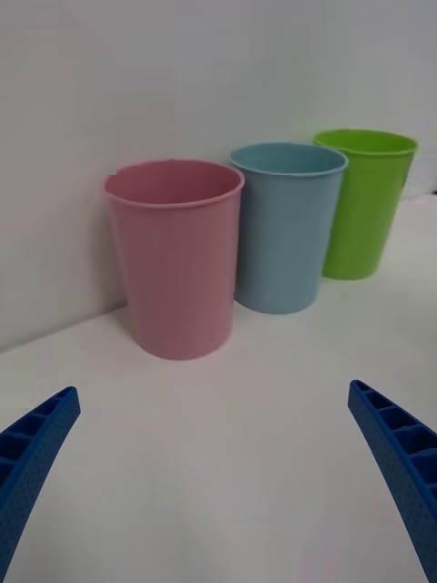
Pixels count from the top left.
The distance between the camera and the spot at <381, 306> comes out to 578 mm.
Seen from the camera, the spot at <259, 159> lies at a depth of 558 mm.
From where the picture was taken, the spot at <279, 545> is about 305 mm away.
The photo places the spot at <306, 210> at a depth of 465 mm.
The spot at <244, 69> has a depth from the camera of 495 mm.
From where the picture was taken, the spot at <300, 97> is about 569 mm away.
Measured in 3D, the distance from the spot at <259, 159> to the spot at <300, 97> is 126 mm.
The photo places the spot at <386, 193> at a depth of 545 mm.
